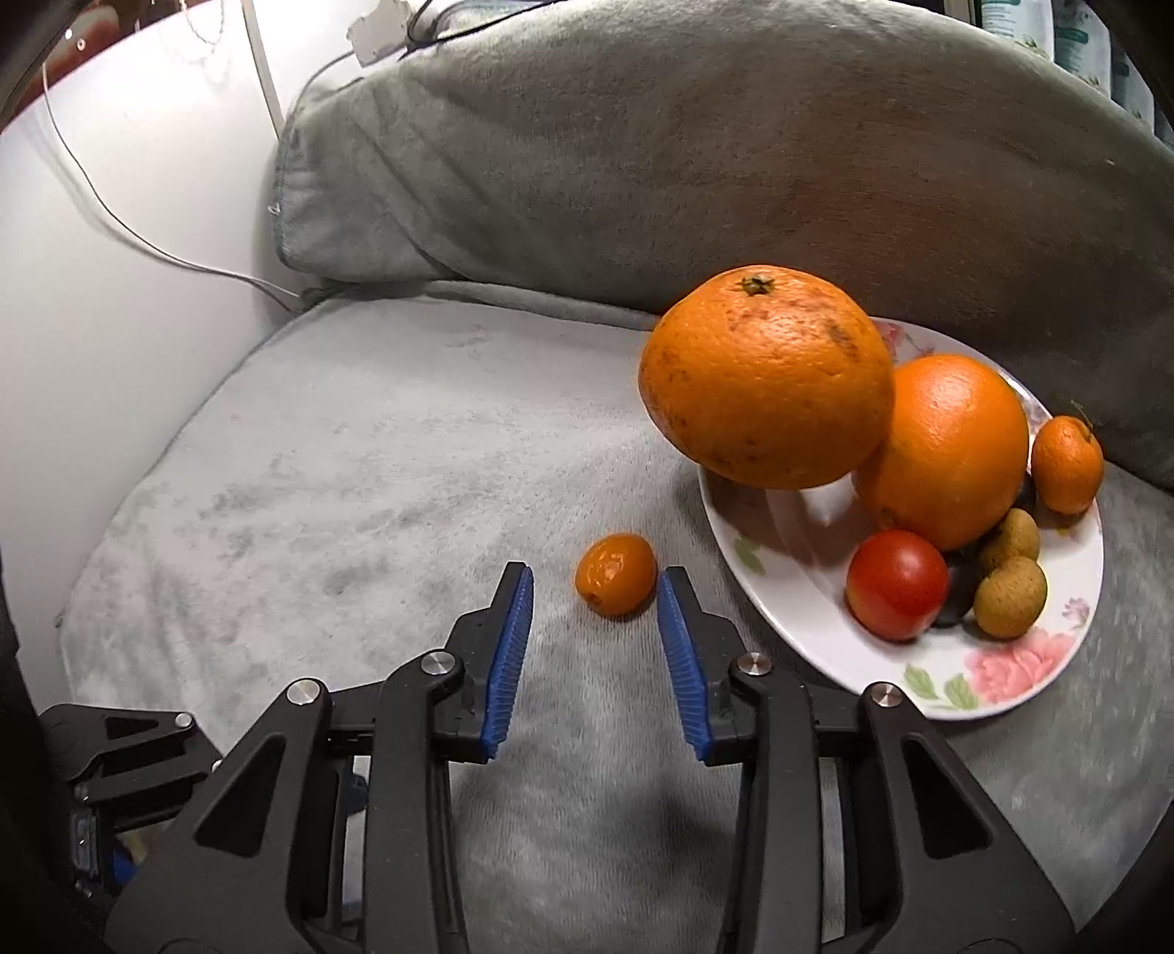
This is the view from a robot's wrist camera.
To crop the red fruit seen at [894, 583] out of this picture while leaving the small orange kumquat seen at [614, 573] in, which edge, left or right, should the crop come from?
Right
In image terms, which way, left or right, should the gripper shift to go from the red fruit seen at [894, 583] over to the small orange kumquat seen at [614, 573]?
Left
